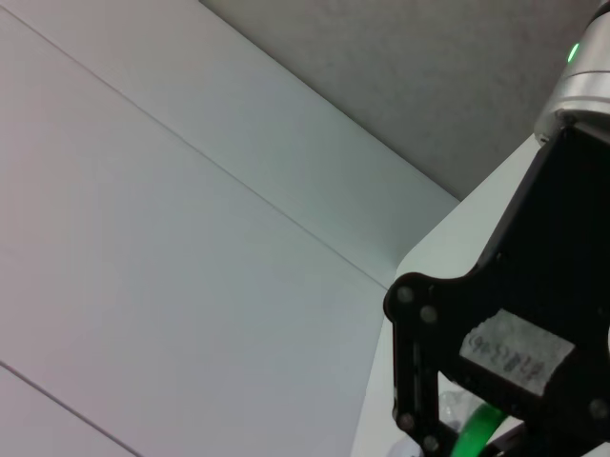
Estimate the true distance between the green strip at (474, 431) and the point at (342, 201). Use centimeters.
Estimated: 69.4 centimeters.
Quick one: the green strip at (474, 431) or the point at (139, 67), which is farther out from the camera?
The point at (139, 67) is the farther one.
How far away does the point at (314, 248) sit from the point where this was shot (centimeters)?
76.2 centimeters or so.
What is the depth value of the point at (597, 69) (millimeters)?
Its depth is about 190 millimeters.
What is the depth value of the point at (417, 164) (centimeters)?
Around 105.0 centimeters.
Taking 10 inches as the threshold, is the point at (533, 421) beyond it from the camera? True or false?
False
